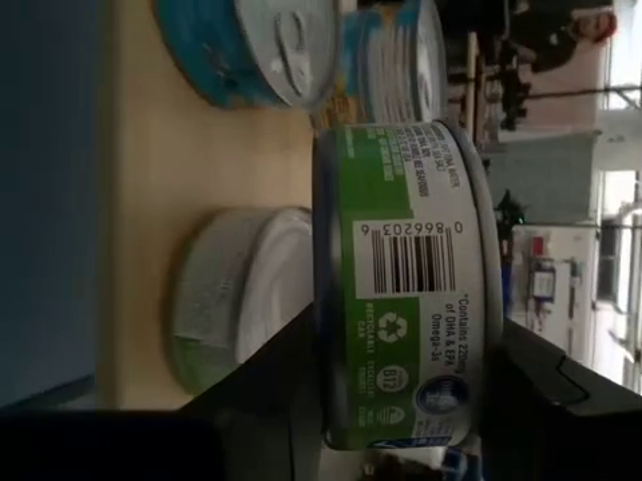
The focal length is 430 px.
Q: What is the depth value of the spot at <424, 138>?
A. 46 millimeters B. 345 millimeters C. 90 millimeters D. 176 millimeters
A: C
Q: Say how far the spot at <424, 138> is from the spot at <10, 26>.
A. 418 millimeters B. 164 millimeters C. 262 millimeters
A: C
Q: Which one's further back, the spot at <484, 123> or the spot at <66, 394>?
A. the spot at <66, 394> B. the spot at <484, 123>
A: B
Q: Distance between the spot at <66, 394> and the spot at <376, 159> please
A. 200 millimeters B. 140 millimeters C. 287 millimeters D. 410 millimeters
A: C
Q: Estimate the distance from the camera to the spot at <10, 26>.
A. 487 millimeters B. 244 millimeters
A: B
Q: Could you estimate how far the spot at <470, 305> is from the camera?
A. 9 millimeters B. 19 millimeters C. 77 millimeters D. 38 millimeters
A: C
